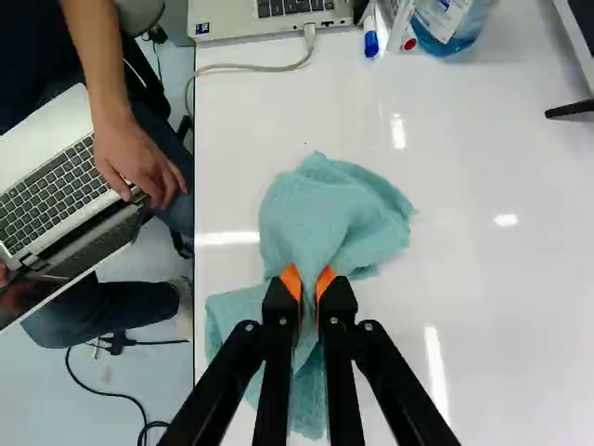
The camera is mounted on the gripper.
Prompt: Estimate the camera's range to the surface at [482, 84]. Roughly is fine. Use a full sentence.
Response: The distance from the camera to the surface at [482, 84] is 28 centimeters.

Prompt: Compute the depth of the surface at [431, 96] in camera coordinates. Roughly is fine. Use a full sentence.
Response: The estimated depth of the surface at [431, 96] from the camera is 28 centimeters.

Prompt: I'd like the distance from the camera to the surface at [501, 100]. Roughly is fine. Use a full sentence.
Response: The distance from the camera to the surface at [501, 100] is 27 centimeters.

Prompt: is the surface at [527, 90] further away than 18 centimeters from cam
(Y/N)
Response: Y

